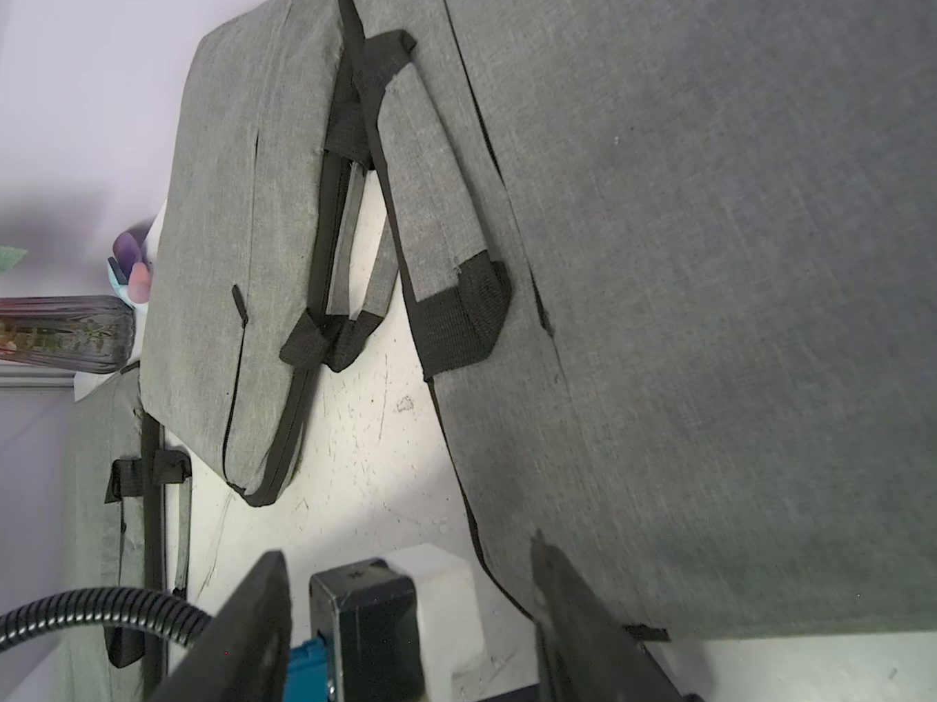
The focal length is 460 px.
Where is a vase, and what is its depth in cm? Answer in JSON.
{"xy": [70, 331], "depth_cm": 61.3}
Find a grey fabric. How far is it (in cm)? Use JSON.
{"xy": [773, 96], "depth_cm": 15.0}
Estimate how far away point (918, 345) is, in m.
0.124
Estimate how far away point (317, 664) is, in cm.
12.6
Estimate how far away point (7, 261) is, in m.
0.508
